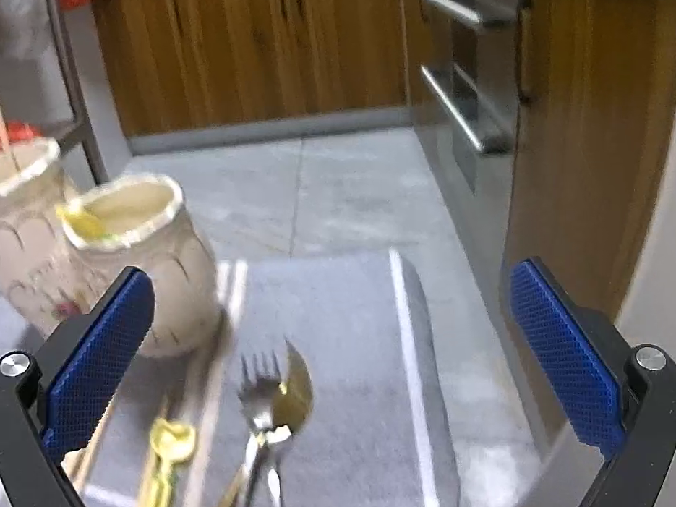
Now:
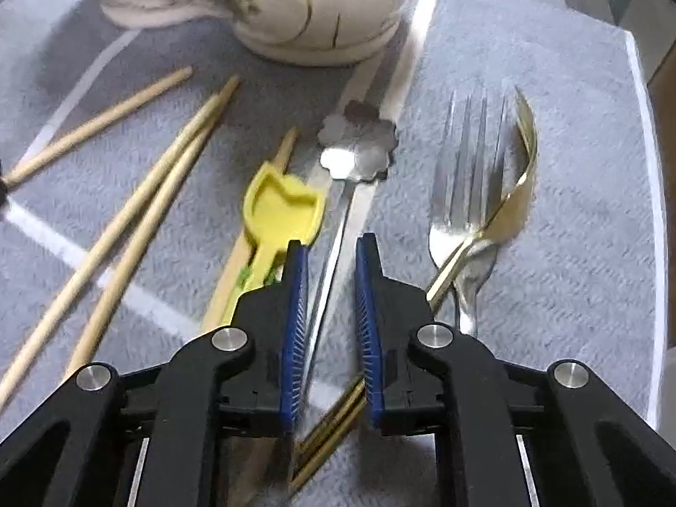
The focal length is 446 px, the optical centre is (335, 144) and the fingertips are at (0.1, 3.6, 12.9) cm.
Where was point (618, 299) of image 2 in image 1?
[382, 439]
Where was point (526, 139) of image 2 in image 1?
[295, 369]
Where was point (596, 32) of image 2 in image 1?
[363, 263]
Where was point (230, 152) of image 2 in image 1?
[136, 413]
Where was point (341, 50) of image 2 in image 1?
[184, 344]
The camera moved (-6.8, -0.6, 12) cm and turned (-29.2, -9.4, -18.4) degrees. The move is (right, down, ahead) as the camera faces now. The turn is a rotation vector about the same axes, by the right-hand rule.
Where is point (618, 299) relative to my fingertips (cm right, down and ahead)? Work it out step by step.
Same point in image 1: (382, 439)
Lens distortion: too large to triangulate
Depth by eye ≈ 12.2 cm
Right of the camera ≈ 9.6 cm
Down from the camera ≈ 5.3 cm
Offset = (right, down, depth) − fingertips = (9.6, 5.3, 12.2) − (0.1, 3.6, 12.9) = (9.5, 1.7, -0.7) cm
Between the fingers? no
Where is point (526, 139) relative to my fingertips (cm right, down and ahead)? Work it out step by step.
Same point in image 1: (295, 369)
Lens distortion: too large to triangulate
Depth by eye ≈ 14.6 cm
Right of the camera ≈ 6.7 cm
Down from the camera ≈ -0.2 cm
Offset = (right, down, depth) − fingertips = (6.7, -0.2, 14.6) − (0.1, 3.6, 12.9) = (6.6, -3.8, 1.7) cm
Between the fingers? no
